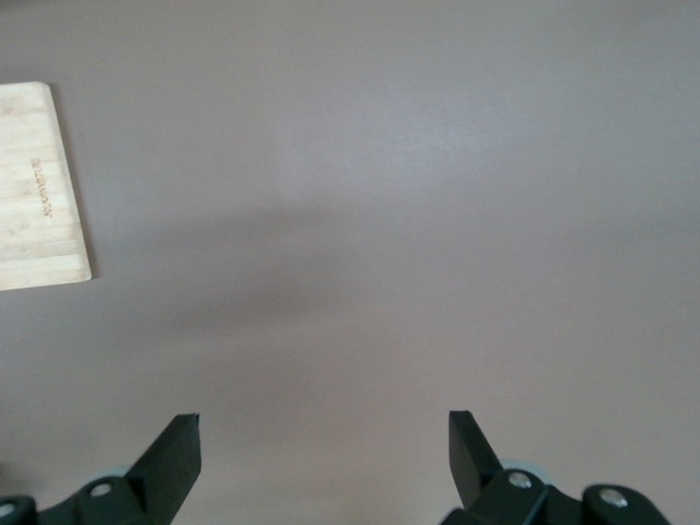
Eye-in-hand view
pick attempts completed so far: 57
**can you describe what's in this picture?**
a pale wooden board with small writing on it sits at the left edge of a mostly empty grey surface, with black gripper fingers poking in at the bottom.

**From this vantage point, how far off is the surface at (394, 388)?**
585 mm

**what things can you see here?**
a light wooden board, a plain grey surface and two black gripper fingers.

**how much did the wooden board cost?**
i can't tell its price from a photo.

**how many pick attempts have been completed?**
57 pick attempts

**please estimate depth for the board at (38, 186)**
508 mm

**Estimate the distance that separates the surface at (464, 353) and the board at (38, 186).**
579 mm

